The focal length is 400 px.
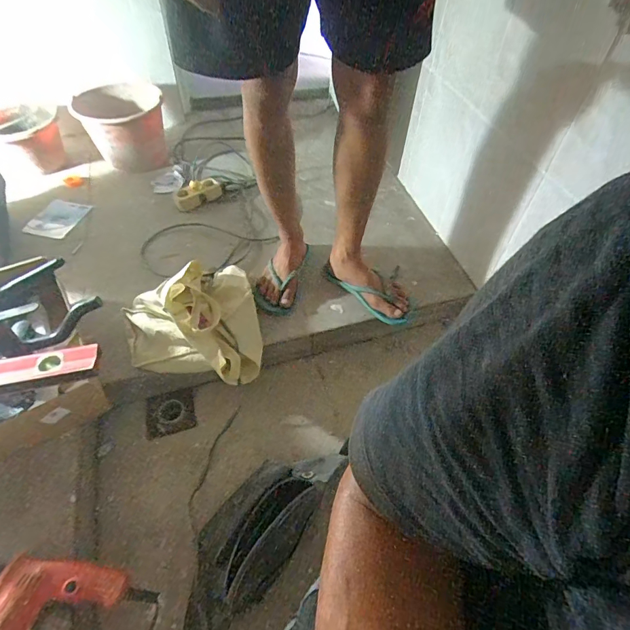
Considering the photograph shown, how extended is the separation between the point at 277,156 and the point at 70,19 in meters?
0.93

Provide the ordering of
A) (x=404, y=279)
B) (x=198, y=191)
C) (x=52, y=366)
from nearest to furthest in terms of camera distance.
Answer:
(x=52, y=366) → (x=404, y=279) → (x=198, y=191)

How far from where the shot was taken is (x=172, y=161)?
56.06 inches

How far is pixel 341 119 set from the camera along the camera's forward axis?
0.75m

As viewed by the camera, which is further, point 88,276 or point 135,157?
point 135,157

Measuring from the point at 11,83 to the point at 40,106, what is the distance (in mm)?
88

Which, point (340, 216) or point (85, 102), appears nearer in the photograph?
point (340, 216)

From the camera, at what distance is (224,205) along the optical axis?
1.20m

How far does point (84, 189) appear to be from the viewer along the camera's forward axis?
1261mm

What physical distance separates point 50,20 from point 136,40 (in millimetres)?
234

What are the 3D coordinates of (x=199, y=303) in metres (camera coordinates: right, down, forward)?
(-0.263, -0.027, 0.913)

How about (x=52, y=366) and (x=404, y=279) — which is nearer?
(x=52, y=366)

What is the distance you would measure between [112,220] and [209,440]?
29.47 inches

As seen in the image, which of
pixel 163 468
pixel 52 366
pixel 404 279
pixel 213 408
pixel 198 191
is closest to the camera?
pixel 52 366

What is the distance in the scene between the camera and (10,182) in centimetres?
130.0

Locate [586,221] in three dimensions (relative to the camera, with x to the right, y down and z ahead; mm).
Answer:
(121, -42, 179)

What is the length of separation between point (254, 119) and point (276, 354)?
1.618 feet

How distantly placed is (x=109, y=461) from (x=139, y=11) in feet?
4.25

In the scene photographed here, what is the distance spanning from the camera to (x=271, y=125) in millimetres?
755

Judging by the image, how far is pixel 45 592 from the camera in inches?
22.57

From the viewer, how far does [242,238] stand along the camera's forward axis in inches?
43.71

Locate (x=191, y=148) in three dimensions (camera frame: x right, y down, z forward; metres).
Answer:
(-0.442, -0.597, 1.432)

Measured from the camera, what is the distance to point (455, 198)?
48.31 inches
